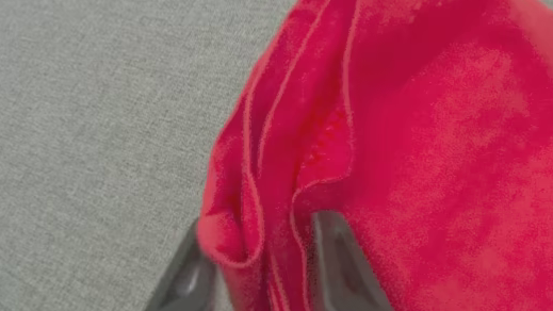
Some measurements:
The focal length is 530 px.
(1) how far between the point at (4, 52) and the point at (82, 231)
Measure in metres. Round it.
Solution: 0.13 m
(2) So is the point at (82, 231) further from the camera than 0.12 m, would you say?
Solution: yep
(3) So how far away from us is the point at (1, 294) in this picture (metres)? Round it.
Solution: 0.20 m
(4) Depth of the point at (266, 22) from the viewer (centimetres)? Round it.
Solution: 22 cm
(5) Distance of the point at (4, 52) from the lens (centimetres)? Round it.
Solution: 27 cm
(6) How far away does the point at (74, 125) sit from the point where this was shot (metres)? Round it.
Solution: 0.23 m
